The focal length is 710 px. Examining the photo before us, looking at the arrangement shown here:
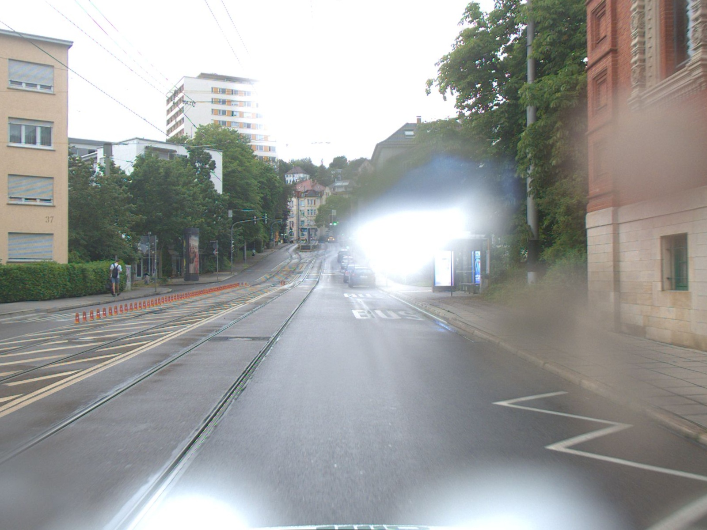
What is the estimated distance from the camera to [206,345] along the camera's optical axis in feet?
45.6

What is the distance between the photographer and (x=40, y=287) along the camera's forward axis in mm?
31326

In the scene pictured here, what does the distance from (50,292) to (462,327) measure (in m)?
21.4

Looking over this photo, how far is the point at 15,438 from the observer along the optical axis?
20.9ft

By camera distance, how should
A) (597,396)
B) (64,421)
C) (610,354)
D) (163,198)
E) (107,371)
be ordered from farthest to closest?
(163,198), (610,354), (107,371), (597,396), (64,421)

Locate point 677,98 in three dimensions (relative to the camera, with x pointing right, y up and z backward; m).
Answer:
(5.82, 2.85, -12.94)

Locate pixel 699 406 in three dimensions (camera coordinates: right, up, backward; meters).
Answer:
(3.65, -1.43, -7.62)

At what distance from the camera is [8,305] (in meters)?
28.2

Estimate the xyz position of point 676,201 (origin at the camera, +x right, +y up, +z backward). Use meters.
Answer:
(5.81, 1.09, -12.98)

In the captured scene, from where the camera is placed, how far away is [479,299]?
28.5 meters

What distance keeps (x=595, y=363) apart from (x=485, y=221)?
55.9 feet

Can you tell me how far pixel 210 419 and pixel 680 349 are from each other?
8776mm

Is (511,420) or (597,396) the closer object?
(511,420)

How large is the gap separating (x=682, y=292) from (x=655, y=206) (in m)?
1.81

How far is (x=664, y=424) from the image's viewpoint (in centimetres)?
731

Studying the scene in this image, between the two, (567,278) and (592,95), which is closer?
(592,95)

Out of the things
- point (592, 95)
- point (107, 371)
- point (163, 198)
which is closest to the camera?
point (107, 371)

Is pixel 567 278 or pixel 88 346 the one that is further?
pixel 567 278

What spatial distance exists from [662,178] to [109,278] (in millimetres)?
32678

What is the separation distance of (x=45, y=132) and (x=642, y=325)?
31913mm

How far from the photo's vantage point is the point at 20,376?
32.9 feet

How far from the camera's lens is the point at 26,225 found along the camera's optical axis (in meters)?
35.5

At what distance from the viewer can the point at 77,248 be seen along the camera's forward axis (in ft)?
140
